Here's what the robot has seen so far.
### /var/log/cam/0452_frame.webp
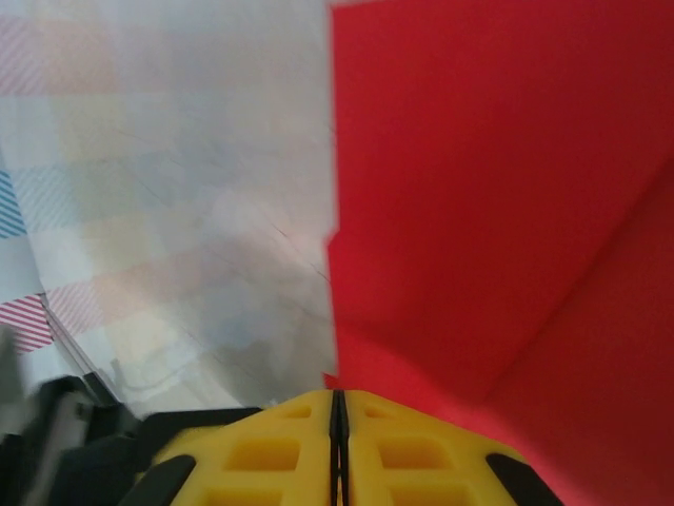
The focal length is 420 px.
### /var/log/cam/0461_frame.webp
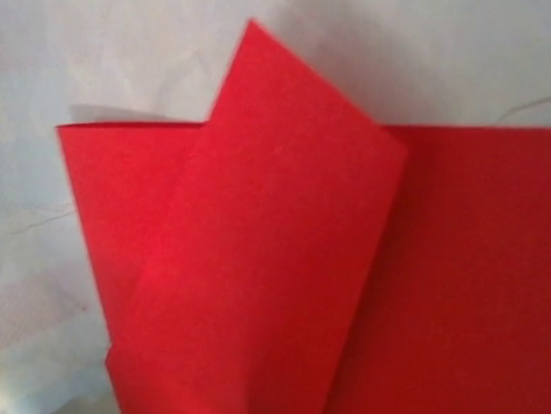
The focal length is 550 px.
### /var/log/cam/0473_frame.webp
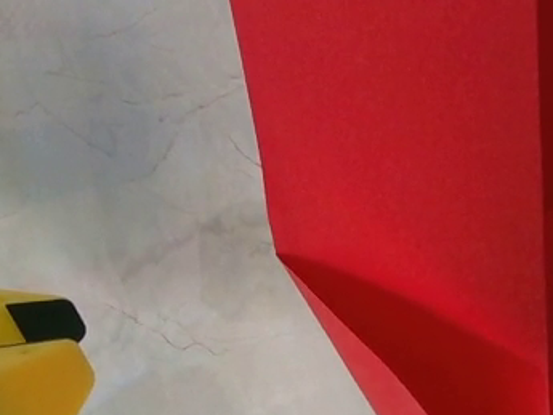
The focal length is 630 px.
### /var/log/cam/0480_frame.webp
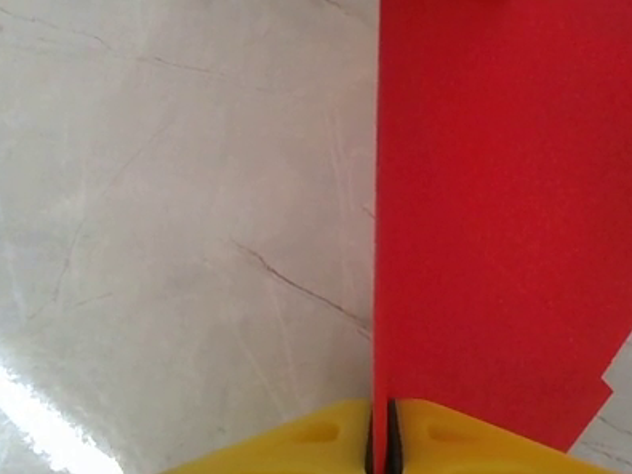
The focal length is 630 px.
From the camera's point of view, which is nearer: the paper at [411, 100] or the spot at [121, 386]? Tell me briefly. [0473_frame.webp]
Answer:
Pretty sure it's the paper at [411, 100].
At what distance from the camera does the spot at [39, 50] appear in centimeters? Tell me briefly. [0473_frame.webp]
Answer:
Approximately 26.5 centimeters.
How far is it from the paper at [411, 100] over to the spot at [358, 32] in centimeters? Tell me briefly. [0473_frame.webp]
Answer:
Approximately 1.9 centimeters.
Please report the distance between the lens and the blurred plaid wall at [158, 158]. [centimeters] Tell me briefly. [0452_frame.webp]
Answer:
Close to 17.9 centimeters.
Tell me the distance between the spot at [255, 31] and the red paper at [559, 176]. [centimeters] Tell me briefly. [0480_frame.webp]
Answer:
About 6.1 centimeters.
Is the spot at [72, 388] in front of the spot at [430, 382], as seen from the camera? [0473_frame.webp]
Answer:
no
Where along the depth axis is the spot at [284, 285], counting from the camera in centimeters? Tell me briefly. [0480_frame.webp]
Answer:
I'd say 11.1 centimeters.
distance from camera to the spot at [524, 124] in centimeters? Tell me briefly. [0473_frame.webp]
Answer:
It's 11.3 centimeters away.
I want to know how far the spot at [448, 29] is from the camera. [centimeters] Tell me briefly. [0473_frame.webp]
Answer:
The camera is 12.0 centimeters from the spot at [448, 29].
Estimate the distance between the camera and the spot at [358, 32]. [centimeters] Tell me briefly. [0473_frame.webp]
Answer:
Estimated at 13.6 centimeters.
